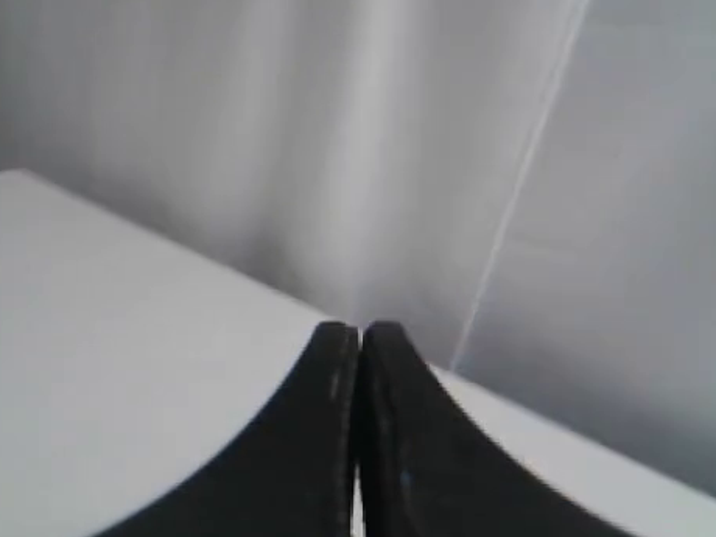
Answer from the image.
### How far is the spot at pixel <7, 167> from the spot at pixel <10, 175>? Report lengths in cm. Leave out the unit.
6.5

### Does the spot at pixel <80, 231> appear closer to the camera than the spot at pixel <10, 175> in this picture? Write 1 for yes and 0 for no.
1

### Give me the range from the camera to the spot at pixel <438, 73>. Report lengths in cm. Leave out the unit.
88.5

### the depth at the spot at pixel <103, 207>? Report lengths in cm. Leave out the unit.
123.3

### Need depth of the spot at pixel <505, 383> from the camera. Report lengths in cm. Leave out the unit.
94.5

### Find the depth of the spot at pixel <7, 167>. Report lengths in cm. Leave out the unit.
134.1

### Need depth of the spot at pixel <217, 212> from the camera. Report lengths in cm. Leave out the unit.
110.9

